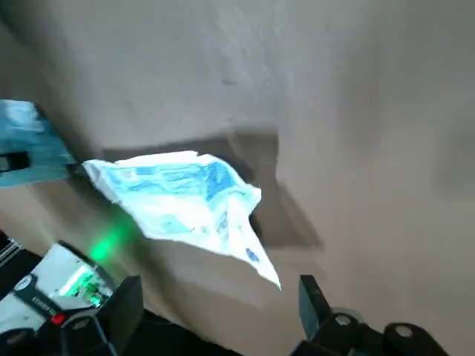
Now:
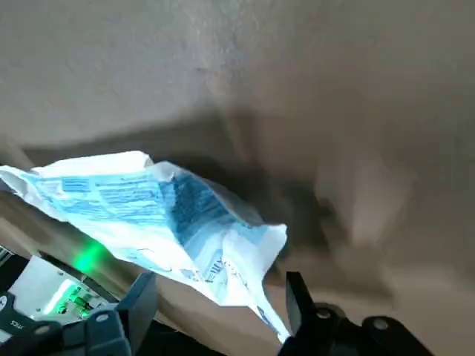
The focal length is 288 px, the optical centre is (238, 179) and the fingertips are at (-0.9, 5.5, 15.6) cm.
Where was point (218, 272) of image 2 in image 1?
[221, 227]
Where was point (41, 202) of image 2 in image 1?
[106, 186]
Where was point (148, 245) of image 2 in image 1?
[182, 210]
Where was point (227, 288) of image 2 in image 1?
[225, 240]
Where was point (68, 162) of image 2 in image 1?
[143, 157]
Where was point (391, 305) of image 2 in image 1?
[322, 253]
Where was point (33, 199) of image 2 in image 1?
[100, 184]
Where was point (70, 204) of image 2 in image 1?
[136, 183]
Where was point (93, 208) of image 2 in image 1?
[152, 185]
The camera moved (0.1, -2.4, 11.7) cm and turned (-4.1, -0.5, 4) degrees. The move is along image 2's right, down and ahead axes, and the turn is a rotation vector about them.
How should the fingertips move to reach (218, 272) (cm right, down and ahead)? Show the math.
Same point in image 1: (221, 227)
Lens distortion: small
With the camera's turn undone = (221, 227) rotated by (4.1, 0.5, -4) degrees = (226, 207)
Parallax in y = 207 − 272 = -65 px
Pixels from centre = 207 − 179 = 28 px
Depth = (focal length × move down − pixels from centre × move ahead) / parallax = (288 × (-2.4) − 28 × 11.7) / (-65) = (-691.2 − 327.6) / (-65) = -1018.8 / (-65) = 15.7 cm
Right of the camera = (x − centre x) × depth / focal length = (218 − 238) × 15.7 / 288 = -1.1 cm
Down from the camera = (y − centre y) × depth / focal length = (272 − 179) × 15.7 / 288 = 5.1 cm
From the fingertips = (right, down, depth) − fingertips = (-1.1, 5.1, 15.7) − (-0.9, 5.5, 15.6) = (-0.2, -0.4, 0.1) cm
Between the fingers? yes
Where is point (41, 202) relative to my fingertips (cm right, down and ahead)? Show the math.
Same point in image 1: (106, 186)
Lens distortion: small
With the camera's turn undone = (106, 186) rotated by (4.1, 0.5, -4) degrees = (109, 174)
Parallax in x = 109 − 41 = 68 px
Pixels from centre = 109 − 238 = -129 px
Depth = (focal length × move right − pixels from centre × move ahead) / parallax = (288 × 0.1 − (-129) × 11.7) / 68 = (28.8 − (-1509.3)) / 68 = 1538.1 / 68 = 22.6 cm
Right of the camera = (x − centre x) × depth / focal length = (41 − 238) × 22.6 / 288 = -15.5 cm
Down from the camera = (y − centre y) × depth / focal length = (202 − 179) × 22.6 / 288 = 1.8 cm
From the fingertips = (right, down, depth) − fingertips = (-15.5, 1.8, 22.6) − (-0.9, 5.5, 15.6) = (-14.6, -3.7, 7.0) cm
Between the fingers? no
